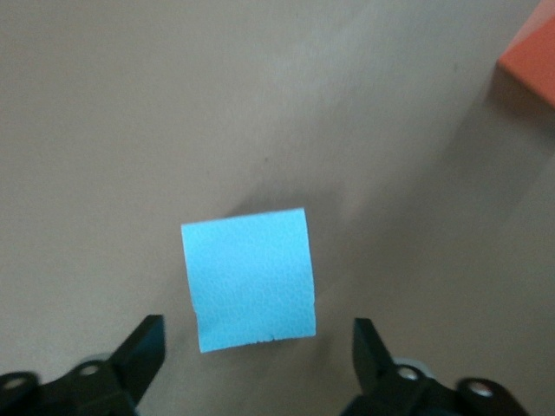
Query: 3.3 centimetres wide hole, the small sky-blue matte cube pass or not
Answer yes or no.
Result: No
